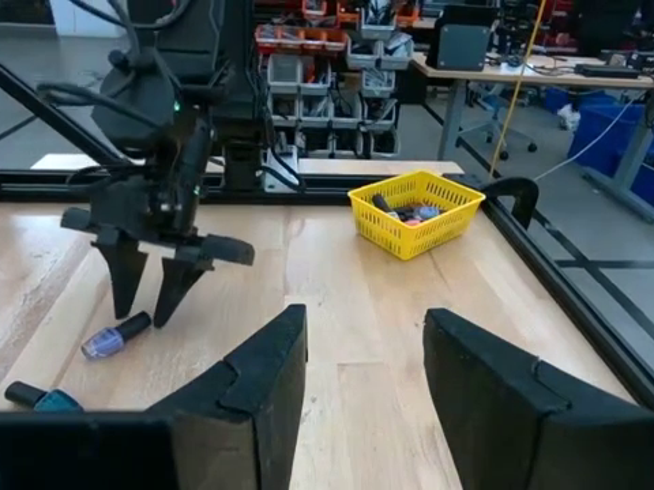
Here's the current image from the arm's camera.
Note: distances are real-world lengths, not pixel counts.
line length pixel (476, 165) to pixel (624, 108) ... 964 mm
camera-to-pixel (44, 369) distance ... 366 mm
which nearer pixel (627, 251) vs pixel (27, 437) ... pixel (27, 437)
